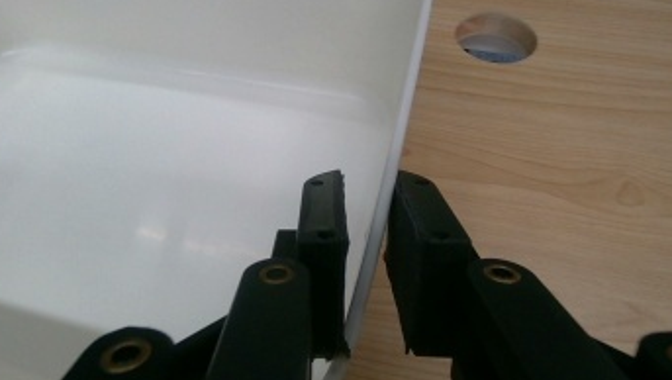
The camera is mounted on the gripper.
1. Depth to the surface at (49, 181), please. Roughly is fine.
8 inches
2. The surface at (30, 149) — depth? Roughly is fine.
9 inches
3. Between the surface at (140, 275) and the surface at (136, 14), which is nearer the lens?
the surface at (140, 275)
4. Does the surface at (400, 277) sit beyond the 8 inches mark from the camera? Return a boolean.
false
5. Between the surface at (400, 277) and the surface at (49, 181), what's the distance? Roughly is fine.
8 inches
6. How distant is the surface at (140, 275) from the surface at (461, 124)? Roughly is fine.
7 inches
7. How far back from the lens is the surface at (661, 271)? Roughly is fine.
7 inches
